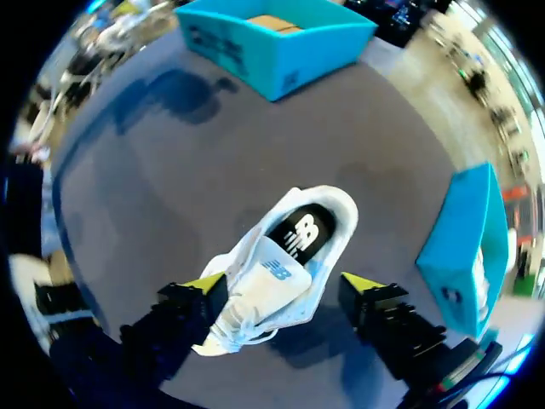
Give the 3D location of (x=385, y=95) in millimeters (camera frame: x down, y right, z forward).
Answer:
(-280, 247, 322)

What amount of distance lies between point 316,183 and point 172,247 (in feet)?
0.802

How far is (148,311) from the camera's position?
8.30 inches

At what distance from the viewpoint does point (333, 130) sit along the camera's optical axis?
286 millimetres

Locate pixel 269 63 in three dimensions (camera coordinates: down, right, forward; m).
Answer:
(-0.210, -0.021, 0.194)

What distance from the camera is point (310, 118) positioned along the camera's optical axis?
28.4 cm

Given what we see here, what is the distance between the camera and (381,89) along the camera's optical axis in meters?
0.323

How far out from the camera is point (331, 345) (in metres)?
0.243

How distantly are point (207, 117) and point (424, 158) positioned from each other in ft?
1.527

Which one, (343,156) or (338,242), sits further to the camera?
(343,156)

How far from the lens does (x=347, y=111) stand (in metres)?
0.296

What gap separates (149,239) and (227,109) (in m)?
0.256

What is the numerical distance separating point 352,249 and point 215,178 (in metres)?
0.238

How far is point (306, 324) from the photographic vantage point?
244 mm

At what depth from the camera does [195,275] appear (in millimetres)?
233

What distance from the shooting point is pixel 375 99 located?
31.4cm

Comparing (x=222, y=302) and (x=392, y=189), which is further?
(x=392, y=189)

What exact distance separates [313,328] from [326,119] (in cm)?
35.9

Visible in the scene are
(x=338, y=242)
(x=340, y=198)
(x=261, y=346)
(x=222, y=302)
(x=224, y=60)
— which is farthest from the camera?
(x=224, y=60)

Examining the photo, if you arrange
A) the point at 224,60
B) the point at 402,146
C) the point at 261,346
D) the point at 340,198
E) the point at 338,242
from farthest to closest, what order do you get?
the point at 402,146
the point at 224,60
the point at 261,346
the point at 338,242
the point at 340,198

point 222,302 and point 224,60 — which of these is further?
point 224,60

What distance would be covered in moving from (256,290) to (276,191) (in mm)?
149

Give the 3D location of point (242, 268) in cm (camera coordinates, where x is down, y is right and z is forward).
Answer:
(5.2, -3.7, 14.8)
